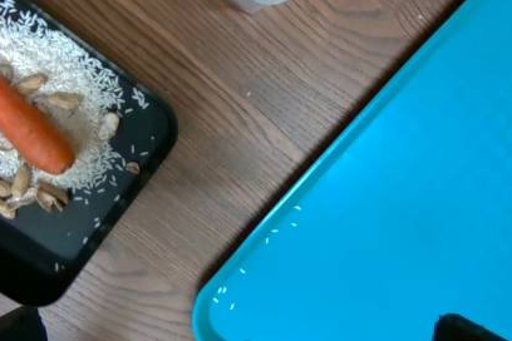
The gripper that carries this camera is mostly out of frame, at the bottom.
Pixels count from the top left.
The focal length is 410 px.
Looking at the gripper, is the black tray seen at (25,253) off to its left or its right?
left
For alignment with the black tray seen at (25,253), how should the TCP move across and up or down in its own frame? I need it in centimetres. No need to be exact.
17 centimetres to the left / 12 centimetres down
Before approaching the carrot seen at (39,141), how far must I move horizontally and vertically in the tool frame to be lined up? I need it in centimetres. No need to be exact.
14 centimetres to the left / 2 centimetres down
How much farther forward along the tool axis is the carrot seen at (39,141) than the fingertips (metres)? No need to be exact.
approx. 0.19 metres
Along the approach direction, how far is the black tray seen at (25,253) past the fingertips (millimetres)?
approx. 199 millimetres
